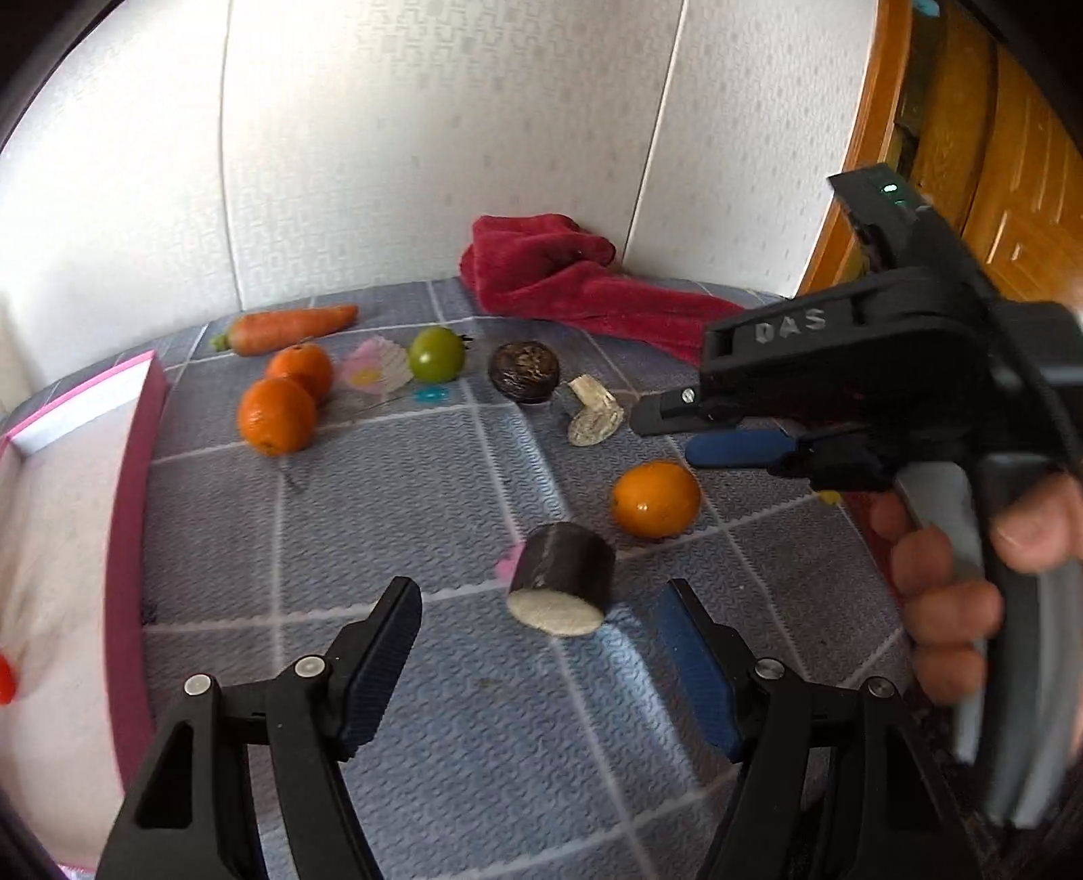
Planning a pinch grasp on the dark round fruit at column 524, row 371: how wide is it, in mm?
40 mm
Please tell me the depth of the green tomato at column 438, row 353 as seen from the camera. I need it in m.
0.221 m
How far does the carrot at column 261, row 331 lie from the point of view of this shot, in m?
0.223 m
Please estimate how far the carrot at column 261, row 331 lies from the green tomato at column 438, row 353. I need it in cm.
13.3 cm
